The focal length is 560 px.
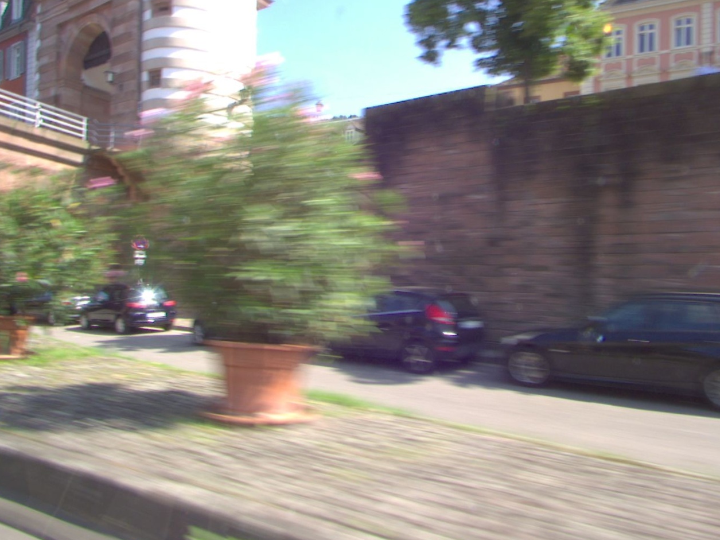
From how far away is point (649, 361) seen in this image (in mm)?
7154

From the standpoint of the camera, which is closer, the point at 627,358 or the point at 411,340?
the point at 627,358

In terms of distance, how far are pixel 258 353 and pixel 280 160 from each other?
1.39 m

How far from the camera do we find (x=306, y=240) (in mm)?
4377

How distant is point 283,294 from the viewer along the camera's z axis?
155 inches

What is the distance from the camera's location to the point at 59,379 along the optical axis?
6.33m

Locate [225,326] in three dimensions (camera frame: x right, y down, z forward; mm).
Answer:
(-1052, 430, 4496)

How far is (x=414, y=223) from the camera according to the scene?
523 inches

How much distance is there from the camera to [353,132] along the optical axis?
4666 mm

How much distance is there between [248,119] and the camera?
437cm

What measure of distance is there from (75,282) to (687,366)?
8380 millimetres

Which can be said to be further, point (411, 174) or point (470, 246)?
point (411, 174)

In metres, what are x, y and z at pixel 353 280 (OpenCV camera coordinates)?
(-0.05, 0.09, 4.79)

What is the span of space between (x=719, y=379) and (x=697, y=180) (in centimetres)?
447

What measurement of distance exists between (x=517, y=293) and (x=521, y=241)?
3.46ft

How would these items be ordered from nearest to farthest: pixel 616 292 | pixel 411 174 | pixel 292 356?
1. pixel 292 356
2. pixel 616 292
3. pixel 411 174

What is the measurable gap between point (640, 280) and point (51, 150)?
20521 millimetres

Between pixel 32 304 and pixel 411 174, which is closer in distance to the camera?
pixel 32 304

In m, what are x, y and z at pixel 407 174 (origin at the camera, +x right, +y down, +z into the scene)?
(1.16, -2.20, 13.44)

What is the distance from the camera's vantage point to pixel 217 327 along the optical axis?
449 cm

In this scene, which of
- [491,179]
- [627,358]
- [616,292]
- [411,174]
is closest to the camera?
[627,358]

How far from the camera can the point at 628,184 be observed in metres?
10.4

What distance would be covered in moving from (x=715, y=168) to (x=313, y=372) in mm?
7900
